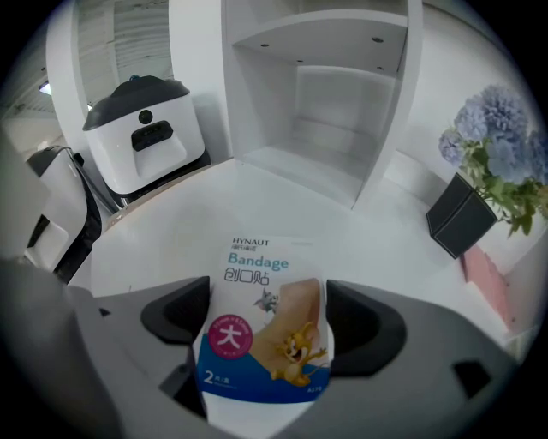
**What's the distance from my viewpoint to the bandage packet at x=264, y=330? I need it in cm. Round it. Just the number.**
7

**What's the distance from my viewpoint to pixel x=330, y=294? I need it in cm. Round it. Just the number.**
7

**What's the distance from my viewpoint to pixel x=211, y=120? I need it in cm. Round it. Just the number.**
62

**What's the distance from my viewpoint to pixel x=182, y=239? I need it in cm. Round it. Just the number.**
14

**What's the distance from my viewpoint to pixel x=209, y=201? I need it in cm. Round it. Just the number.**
19

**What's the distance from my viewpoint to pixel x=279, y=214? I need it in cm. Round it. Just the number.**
17

